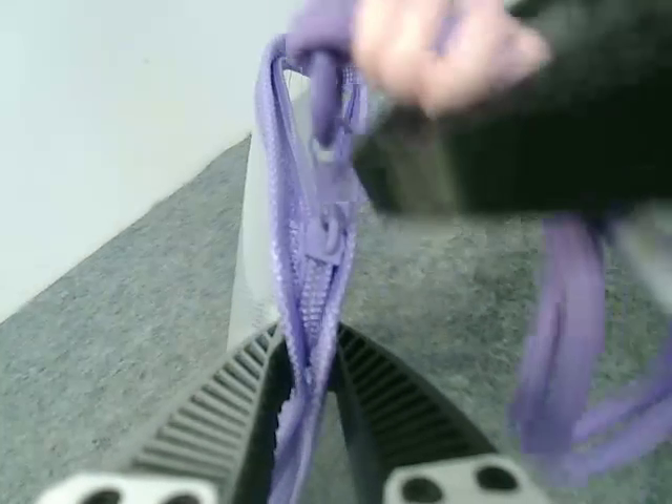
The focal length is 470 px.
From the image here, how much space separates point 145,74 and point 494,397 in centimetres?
44.1

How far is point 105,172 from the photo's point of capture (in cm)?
47.7

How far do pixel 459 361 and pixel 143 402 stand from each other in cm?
20.9

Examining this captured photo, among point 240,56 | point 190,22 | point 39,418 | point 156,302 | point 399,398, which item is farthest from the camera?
point 240,56

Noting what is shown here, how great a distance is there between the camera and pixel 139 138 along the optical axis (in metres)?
0.492

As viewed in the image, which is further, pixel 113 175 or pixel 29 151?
pixel 113 175

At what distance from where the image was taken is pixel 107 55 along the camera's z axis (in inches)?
17.80

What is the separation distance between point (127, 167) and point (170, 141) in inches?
2.16

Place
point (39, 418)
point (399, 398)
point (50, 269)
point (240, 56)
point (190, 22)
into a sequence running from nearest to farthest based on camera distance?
1. point (399, 398)
2. point (39, 418)
3. point (50, 269)
4. point (190, 22)
5. point (240, 56)

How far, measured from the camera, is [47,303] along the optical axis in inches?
17.25

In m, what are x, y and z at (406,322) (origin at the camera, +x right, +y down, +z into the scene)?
(0.047, 0.046, 0.307)

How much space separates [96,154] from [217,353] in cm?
26.2

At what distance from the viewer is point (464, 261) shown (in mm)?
331

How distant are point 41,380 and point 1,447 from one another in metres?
0.054

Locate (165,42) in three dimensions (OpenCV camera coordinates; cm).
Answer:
(-17.3, -21.5, 48.7)

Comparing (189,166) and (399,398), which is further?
(189,166)

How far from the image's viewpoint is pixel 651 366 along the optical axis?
0.244 meters

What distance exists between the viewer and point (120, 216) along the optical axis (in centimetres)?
49.8

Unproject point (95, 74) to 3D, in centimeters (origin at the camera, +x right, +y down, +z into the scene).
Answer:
(-22.5, -16.8, 44.9)

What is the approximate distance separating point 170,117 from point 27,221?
17.4cm

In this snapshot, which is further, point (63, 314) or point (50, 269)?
point (50, 269)

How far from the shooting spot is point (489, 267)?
32.1 cm

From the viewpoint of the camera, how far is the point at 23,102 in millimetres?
414
